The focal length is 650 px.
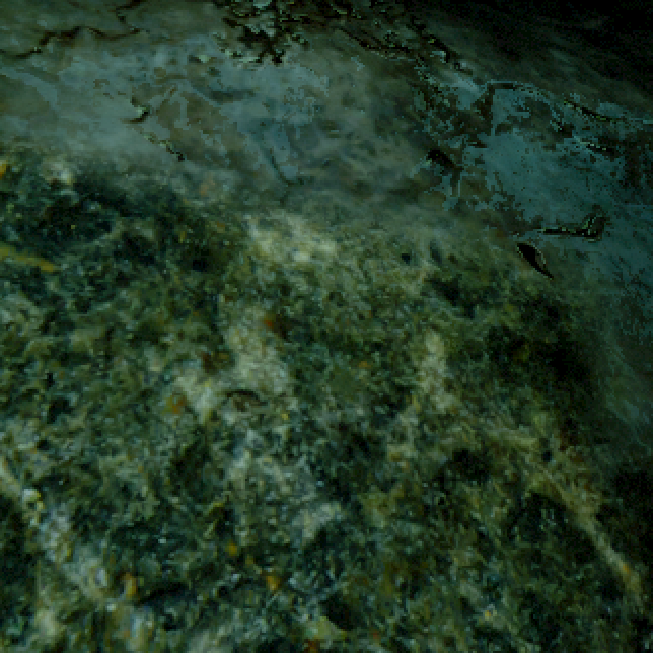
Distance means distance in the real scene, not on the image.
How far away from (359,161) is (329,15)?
0.97 m

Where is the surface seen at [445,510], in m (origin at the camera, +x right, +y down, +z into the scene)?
(0.35, 0.53, 2.17)

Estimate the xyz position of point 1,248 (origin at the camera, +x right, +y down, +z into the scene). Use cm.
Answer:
(-109, -26, 206)

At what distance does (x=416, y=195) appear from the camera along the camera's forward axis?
2762 millimetres

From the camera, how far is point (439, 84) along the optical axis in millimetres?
3134

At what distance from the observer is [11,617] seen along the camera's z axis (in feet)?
5.52

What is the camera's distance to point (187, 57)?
105 inches

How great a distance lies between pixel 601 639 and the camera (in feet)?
7.07

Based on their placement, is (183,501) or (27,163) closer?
(183,501)

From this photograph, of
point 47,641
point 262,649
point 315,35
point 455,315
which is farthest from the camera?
point 315,35

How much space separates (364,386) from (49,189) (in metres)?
1.31

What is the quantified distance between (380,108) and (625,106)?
5.30 feet

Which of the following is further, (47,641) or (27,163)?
(27,163)

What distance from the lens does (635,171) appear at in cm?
333

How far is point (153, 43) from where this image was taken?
2646 millimetres

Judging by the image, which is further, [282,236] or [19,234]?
[282,236]

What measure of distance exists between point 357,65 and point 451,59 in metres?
0.63

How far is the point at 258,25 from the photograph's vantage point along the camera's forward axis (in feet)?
9.46

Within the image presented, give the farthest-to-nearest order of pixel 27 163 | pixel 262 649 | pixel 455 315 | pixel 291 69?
1. pixel 291 69
2. pixel 455 315
3. pixel 27 163
4. pixel 262 649

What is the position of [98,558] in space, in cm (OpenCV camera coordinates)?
(-61, 59, 179)

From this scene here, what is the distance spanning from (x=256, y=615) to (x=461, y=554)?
637mm

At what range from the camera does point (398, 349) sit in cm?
238

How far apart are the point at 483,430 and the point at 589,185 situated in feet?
4.89
